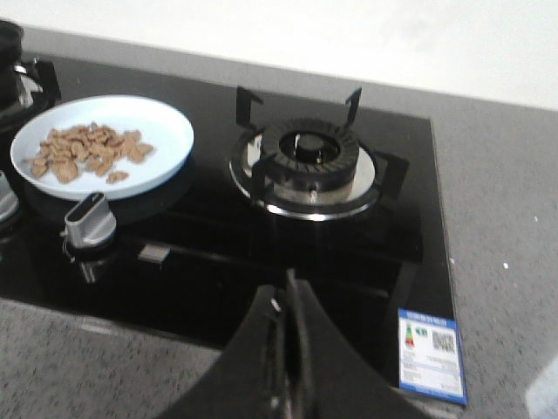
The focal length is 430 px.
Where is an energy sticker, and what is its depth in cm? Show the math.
Location: (432, 354)
Edges: (399, 357), (461, 356)
Apparent size = sqrt((461 - 399)**2 + (357 - 356)**2) = 62 px
Real size ~ 4.7 cm
Distance = focal length * real size / apparent size = 430 * 4.7 / 62 = 32.6 cm
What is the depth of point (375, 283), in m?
0.374
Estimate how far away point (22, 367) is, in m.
0.300
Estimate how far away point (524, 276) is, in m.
0.401
